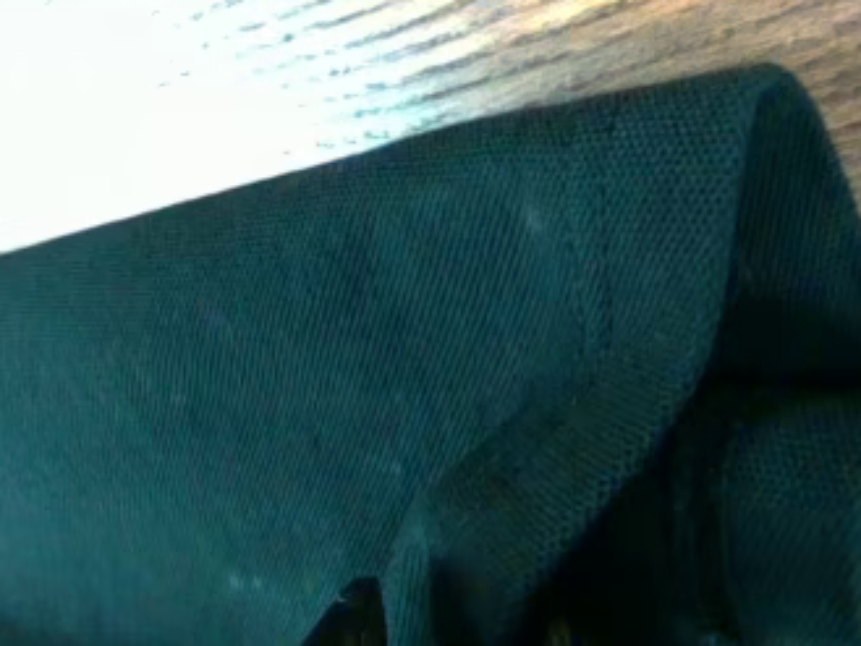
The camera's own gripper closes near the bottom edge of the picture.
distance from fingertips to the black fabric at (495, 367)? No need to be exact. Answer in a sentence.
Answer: The fingertips are 3 cm from the black fabric.
